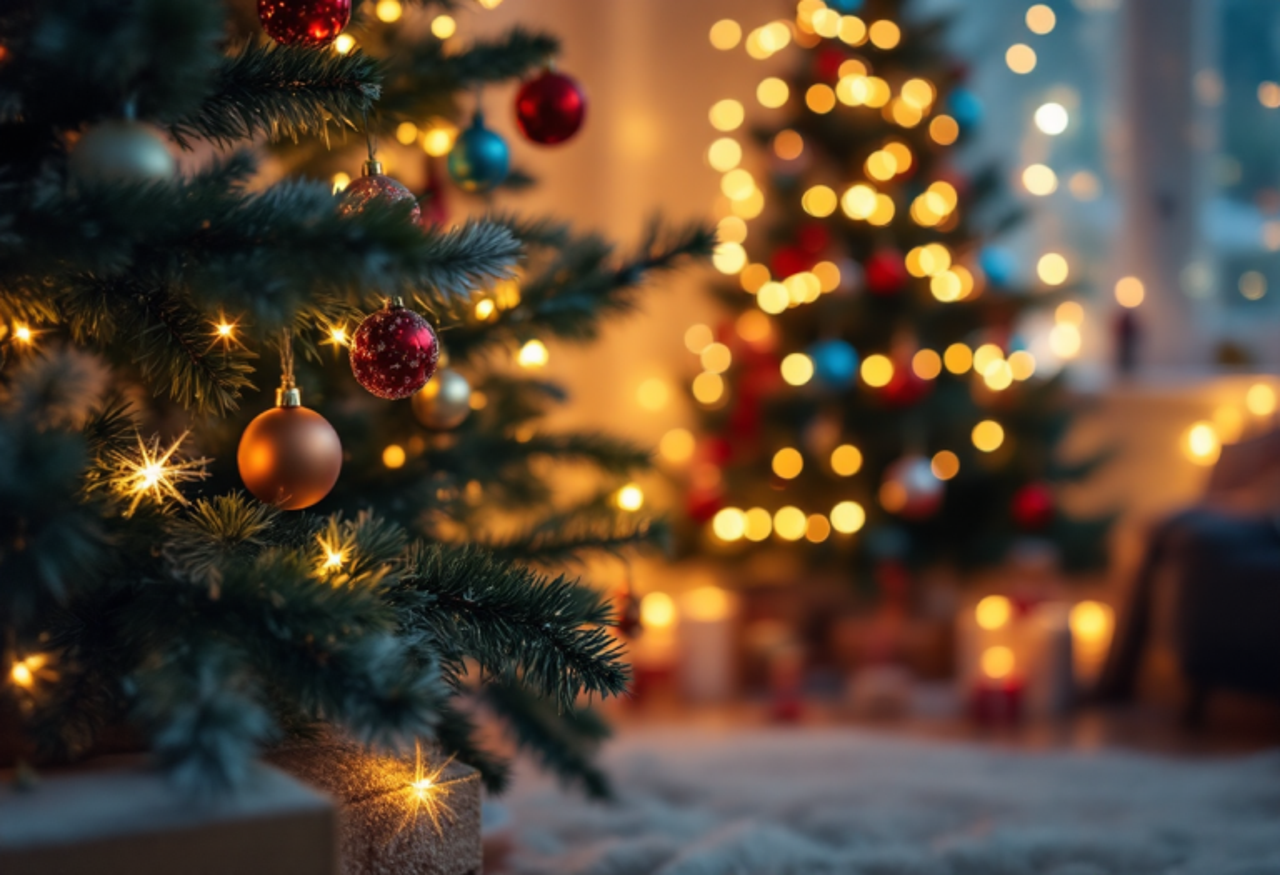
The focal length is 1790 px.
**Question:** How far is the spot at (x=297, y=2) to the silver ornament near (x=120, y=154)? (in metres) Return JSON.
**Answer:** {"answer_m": 0.18}

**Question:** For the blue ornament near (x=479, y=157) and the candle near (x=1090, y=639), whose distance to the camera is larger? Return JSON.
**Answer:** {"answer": "candle"}

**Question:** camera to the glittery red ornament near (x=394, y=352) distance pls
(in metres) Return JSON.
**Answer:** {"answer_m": 1.11}

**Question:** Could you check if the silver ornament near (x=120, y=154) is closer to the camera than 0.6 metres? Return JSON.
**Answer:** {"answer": false}

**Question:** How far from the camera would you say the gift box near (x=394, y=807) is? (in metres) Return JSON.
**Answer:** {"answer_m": 1.13}

